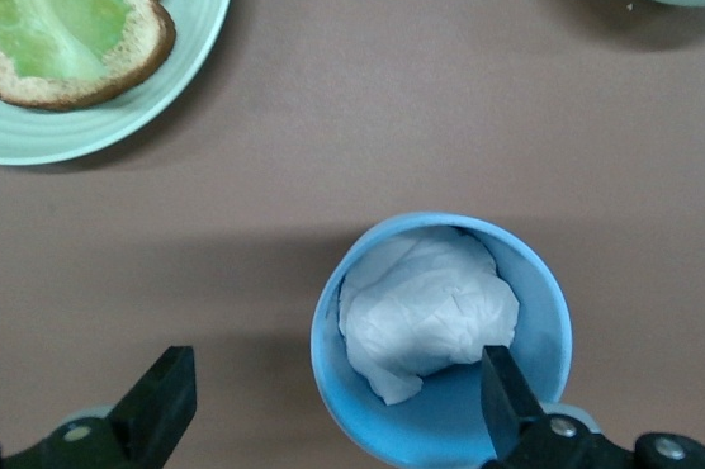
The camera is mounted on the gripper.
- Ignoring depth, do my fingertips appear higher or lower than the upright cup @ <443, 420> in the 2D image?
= higher
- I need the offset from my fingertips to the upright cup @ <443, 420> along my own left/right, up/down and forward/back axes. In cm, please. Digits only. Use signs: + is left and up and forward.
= (-3.5, -2.1, -0.3)
